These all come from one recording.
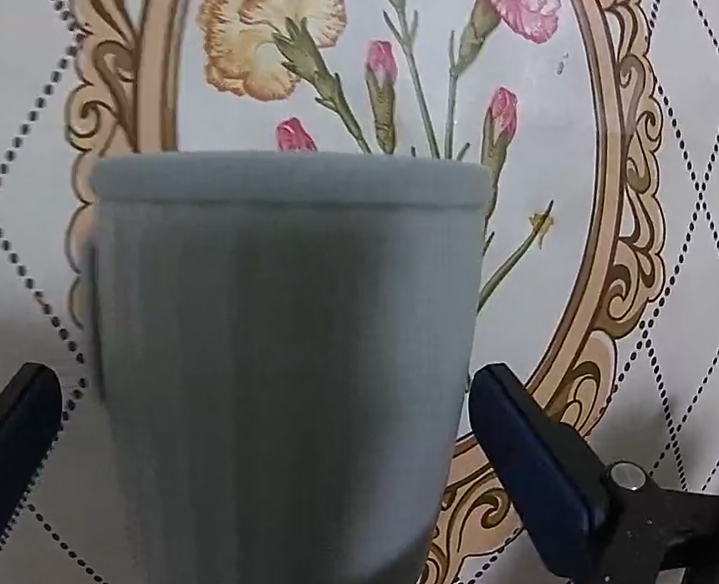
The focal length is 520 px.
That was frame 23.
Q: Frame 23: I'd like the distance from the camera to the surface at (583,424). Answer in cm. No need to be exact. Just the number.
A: 19
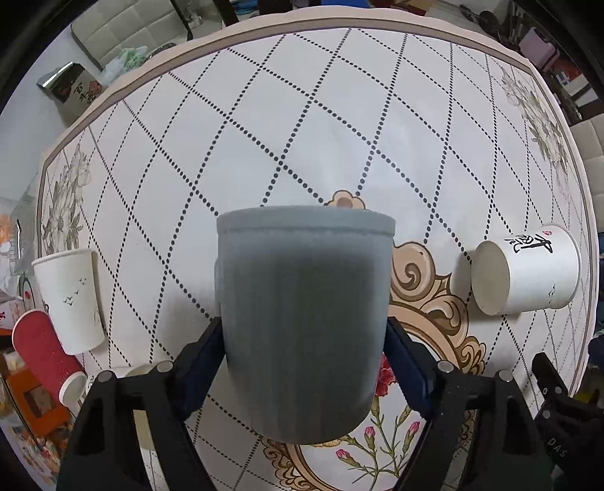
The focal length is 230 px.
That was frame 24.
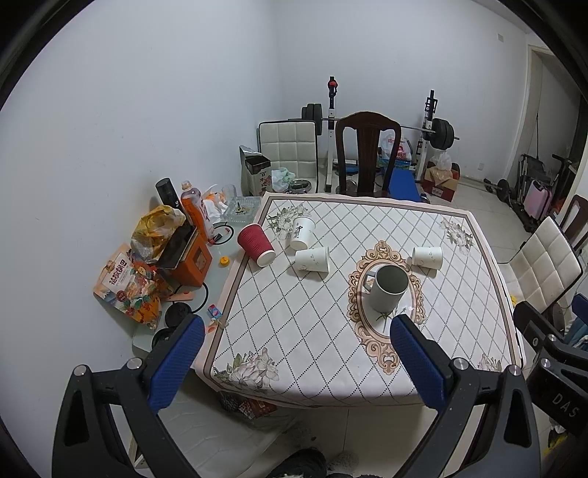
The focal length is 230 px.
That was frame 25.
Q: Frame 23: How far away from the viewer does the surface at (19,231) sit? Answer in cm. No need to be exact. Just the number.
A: 13
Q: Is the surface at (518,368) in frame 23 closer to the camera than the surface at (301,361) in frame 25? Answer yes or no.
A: Yes.
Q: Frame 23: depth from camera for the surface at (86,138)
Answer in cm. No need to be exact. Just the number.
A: 13
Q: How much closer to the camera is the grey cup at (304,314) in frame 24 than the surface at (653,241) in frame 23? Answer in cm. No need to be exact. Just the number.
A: 11
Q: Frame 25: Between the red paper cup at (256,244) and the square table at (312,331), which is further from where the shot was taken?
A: red paper cup
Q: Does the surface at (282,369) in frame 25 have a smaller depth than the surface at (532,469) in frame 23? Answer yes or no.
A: No.
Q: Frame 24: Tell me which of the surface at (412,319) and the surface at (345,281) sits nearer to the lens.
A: surface at (345,281)
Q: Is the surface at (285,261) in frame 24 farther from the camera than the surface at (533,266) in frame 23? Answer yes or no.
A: No.
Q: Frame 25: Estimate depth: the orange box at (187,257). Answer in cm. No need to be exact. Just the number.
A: 56
